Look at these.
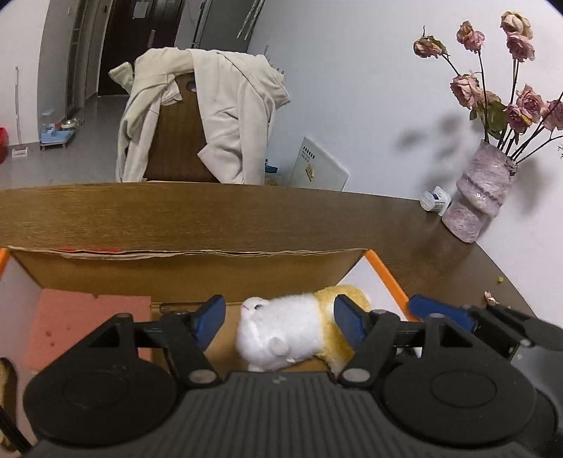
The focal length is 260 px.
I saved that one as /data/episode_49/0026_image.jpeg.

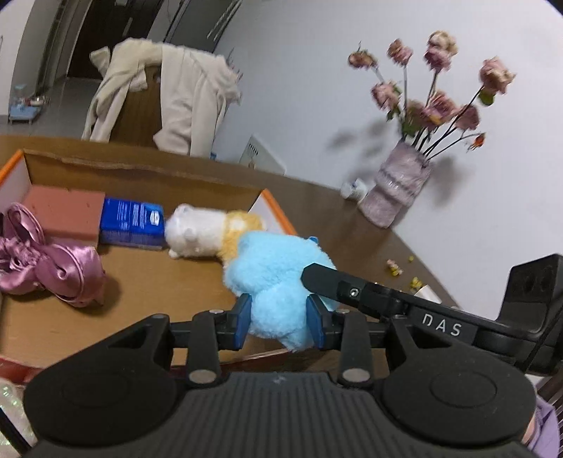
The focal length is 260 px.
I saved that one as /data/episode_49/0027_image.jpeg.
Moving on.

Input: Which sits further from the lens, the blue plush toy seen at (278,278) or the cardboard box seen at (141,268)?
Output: The cardboard box.
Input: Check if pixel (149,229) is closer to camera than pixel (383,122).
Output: Yes.
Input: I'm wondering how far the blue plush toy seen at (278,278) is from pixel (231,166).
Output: Approximately 0.436m.
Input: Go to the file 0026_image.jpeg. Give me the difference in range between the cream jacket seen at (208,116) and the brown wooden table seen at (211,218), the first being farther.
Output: Approximately 0.418m.
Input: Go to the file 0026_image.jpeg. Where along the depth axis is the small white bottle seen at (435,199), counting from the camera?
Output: Approximately 0.565m.
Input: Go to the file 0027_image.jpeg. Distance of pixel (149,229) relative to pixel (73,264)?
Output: Approximately 0.114m.
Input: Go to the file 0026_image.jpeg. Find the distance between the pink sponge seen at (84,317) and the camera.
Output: Approximately 0.143m.
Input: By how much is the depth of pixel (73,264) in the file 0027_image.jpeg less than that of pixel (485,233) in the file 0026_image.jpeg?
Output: 0.399m.
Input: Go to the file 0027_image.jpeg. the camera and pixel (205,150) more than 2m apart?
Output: No.
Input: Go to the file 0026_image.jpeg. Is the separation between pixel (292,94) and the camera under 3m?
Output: Yes.
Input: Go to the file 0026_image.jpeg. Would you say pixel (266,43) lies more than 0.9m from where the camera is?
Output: Yes.
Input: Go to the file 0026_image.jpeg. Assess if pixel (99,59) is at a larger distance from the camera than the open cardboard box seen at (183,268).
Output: Yes.
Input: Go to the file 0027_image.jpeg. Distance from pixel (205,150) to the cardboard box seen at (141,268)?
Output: Approximately 0.801m.
